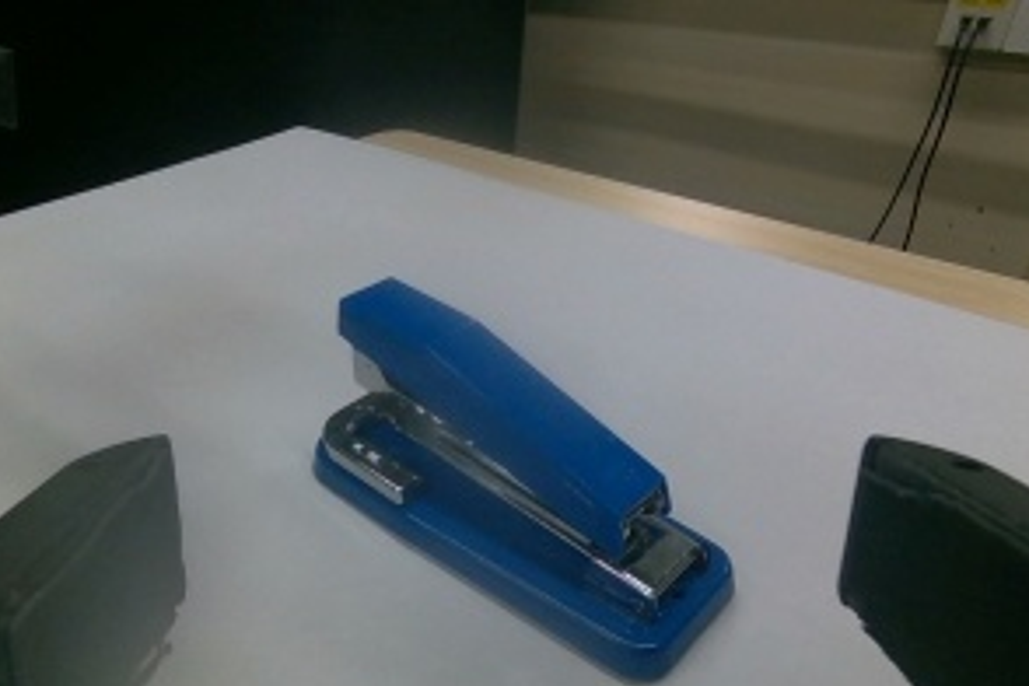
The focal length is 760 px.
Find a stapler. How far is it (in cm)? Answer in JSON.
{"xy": [470, 456], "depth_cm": 22.3}
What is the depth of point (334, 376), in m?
0.31
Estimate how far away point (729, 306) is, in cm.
34.3
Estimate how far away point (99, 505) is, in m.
0.07
